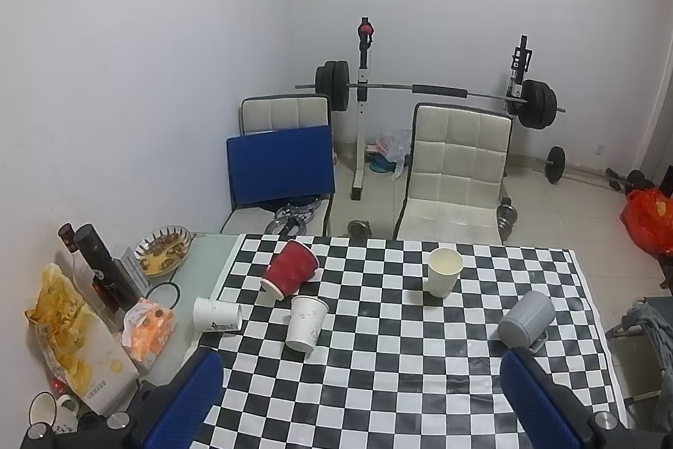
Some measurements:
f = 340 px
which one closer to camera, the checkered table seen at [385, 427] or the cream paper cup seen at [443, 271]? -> checkered table
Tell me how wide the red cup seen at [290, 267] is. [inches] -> 3.3
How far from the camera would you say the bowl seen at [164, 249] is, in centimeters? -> 79.6
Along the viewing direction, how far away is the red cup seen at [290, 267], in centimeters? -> 68.8
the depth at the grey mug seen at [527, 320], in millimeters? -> 569
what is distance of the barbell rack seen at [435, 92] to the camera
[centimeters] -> 189.2
